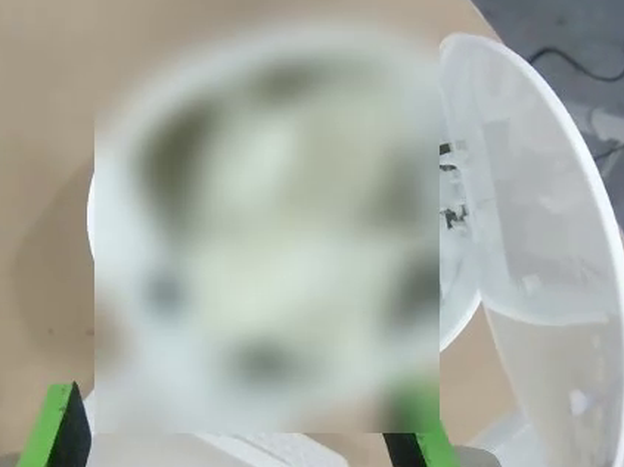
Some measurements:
Is the spot at pixel (407,444) nearer than 5 cm to the camera or not?
=> Nope.
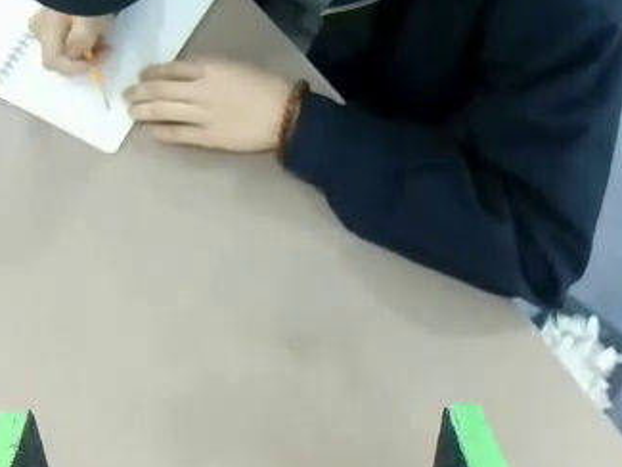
Is the spot at pixel (324,213) nearer than 30 cm to the camera or not?
=> Nope.
